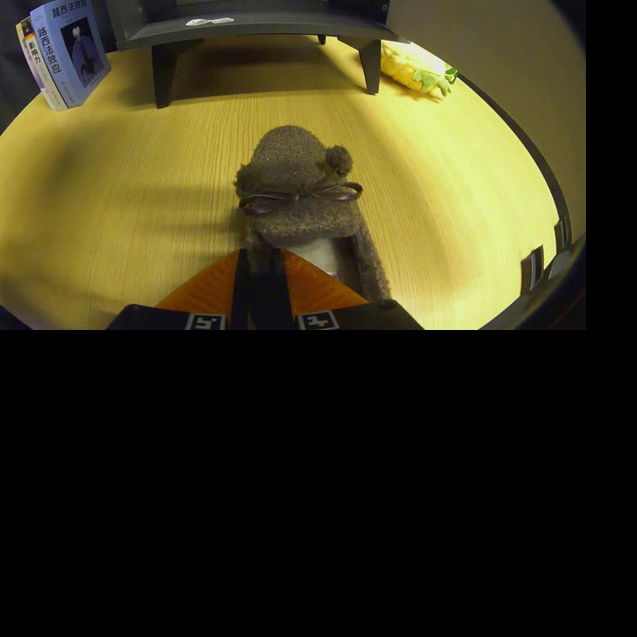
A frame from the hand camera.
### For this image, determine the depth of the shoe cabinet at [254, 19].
approx. 21.2 centimetres

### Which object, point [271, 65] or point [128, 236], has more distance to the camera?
point [271, 65]

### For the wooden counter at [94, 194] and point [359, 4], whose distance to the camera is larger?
point [359, 4]

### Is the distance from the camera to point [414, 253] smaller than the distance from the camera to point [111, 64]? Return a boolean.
true

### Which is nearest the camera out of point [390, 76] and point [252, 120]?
point [252, 120]

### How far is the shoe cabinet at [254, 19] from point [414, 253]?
approx. 31.7 centimetres

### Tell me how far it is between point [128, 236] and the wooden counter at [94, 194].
approx. 7.1 centimetres

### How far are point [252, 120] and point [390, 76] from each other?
approx. 28.2 centimetres

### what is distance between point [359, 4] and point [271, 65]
approx. 20.1 centimetres

